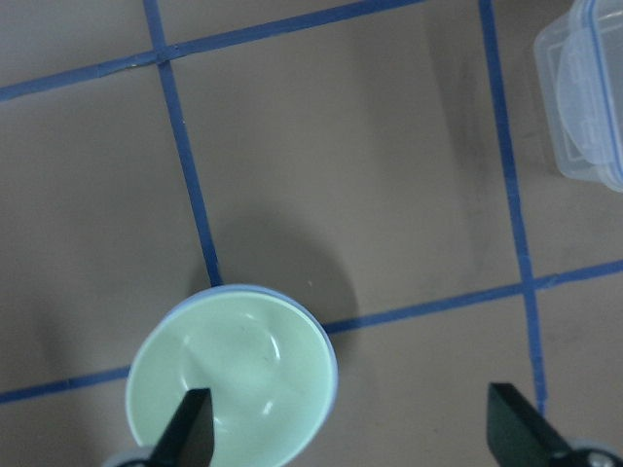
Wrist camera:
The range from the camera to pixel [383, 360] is 38 centimetres.
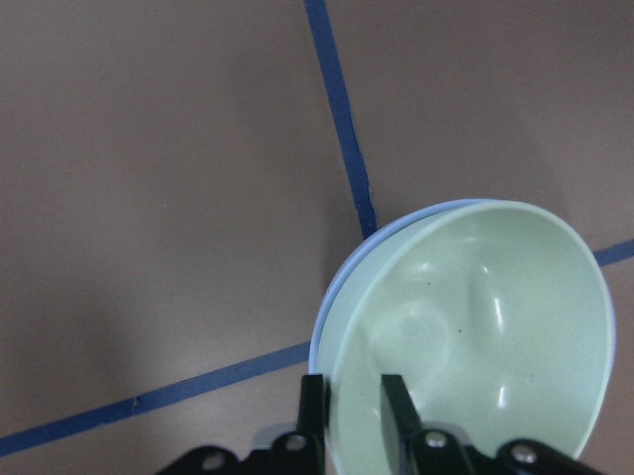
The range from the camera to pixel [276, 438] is 12 centimetres.
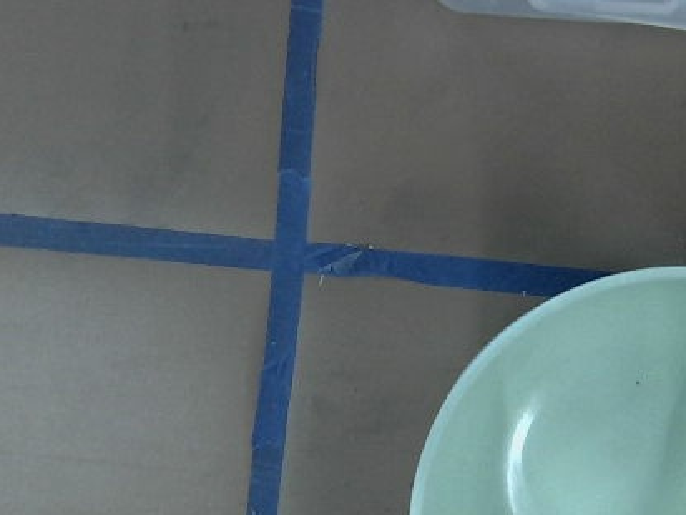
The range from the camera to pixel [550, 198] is 24 centimetres.
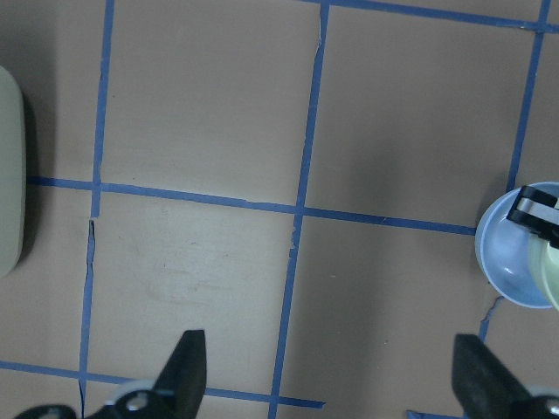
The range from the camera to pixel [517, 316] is 49 centimetres.
